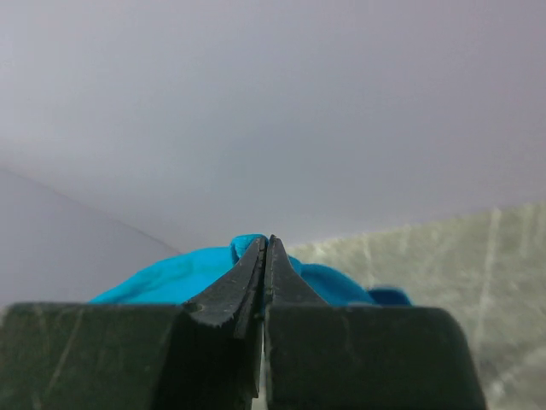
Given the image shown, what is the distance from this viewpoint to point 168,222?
84.5 centimetres

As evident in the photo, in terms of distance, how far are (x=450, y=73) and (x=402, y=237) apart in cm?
34.9

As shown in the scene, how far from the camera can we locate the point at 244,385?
0.234 ft

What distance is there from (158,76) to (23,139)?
37.7 centimetres

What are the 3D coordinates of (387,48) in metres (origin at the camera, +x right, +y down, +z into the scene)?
(0.115, -0.165, 0.354)

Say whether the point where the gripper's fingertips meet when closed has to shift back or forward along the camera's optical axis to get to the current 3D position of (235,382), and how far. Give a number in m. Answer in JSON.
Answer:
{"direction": "back", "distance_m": 0.084}

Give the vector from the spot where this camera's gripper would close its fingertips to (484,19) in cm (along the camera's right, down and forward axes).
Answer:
(19.8, -19.2, 16.4)

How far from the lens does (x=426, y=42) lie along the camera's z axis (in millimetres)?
342

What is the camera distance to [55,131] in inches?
23.09

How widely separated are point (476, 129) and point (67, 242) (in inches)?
33.91

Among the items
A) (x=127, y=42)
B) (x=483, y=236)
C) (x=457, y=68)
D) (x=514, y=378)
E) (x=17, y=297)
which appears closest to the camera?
(x=457, y=68)

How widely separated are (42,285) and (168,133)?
1.617ft

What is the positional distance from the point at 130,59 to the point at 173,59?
0.060m

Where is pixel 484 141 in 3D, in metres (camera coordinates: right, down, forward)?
(0.272, -0.082, 0.442)

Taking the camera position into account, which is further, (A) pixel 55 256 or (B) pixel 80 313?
(A) pixel 55 256

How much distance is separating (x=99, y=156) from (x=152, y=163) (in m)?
0.107

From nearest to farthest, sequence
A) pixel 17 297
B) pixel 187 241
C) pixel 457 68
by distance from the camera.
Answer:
pixel 457 68 → pixel 17 297 → pixel 187 241

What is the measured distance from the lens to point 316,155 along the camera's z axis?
526mm

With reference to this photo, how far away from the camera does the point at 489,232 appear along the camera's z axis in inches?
21.55

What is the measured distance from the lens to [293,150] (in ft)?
1.722

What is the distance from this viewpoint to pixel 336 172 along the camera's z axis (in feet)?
1.811

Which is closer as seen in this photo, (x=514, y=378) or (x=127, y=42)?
(x=127, y=42)

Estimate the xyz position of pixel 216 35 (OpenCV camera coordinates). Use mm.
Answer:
(-72, -189, 376)

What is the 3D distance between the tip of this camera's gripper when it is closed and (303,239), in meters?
0.643

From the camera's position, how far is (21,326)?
0.033 m

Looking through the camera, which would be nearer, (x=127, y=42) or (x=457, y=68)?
(x=457, y=68)

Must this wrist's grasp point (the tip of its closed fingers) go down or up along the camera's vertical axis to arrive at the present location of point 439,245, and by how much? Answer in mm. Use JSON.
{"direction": "down", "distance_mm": 56}
